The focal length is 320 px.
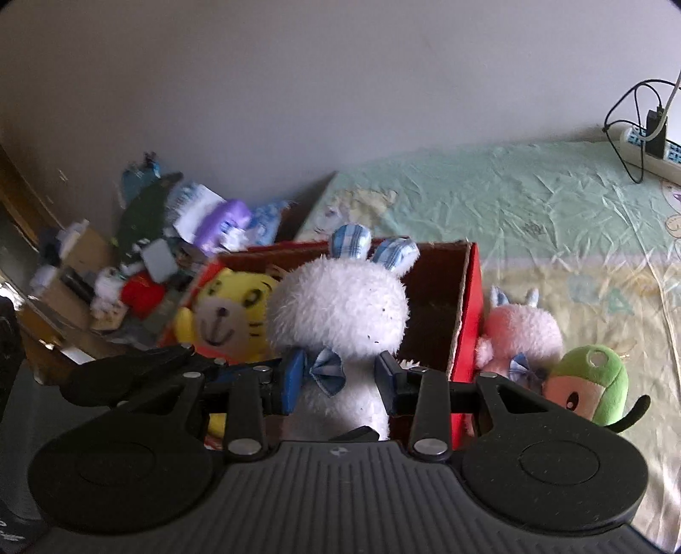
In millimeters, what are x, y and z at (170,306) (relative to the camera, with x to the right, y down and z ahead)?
(-345, 58, 571)

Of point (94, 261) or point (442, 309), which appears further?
point (94, 261)

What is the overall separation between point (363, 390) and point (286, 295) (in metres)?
0.051

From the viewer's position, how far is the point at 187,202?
674 millimetres

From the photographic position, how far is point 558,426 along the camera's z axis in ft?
0.179

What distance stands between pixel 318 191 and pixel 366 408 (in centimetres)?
66.7

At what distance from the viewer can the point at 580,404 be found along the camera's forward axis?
15.1 centimetres

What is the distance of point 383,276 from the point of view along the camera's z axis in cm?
13.6

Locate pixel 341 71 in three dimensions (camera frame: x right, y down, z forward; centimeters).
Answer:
(-0.1, -37.1, 48.7)

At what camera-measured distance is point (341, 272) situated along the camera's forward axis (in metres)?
0.132

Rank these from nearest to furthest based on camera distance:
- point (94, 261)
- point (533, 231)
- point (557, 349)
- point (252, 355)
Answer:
point (557, 349) < point (252, 355) < point (533, 231) < point (94, 261)

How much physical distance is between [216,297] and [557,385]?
0.300 m

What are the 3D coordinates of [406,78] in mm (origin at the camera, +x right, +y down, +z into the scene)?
(111, -343, 462)

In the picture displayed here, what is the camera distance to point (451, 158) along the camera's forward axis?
1.701 ft

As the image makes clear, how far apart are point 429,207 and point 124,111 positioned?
902 mm

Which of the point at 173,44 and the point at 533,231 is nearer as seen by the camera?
the point at 533,231

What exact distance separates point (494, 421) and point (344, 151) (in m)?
0.638

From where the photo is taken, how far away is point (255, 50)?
487 millimetres

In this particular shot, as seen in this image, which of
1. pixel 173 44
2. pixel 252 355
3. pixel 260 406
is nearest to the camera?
pixel 260 406

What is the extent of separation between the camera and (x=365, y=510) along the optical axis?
0.135 ft

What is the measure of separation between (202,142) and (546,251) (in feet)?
2.583

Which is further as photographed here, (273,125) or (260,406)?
(273,125)

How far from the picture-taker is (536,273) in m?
0.306
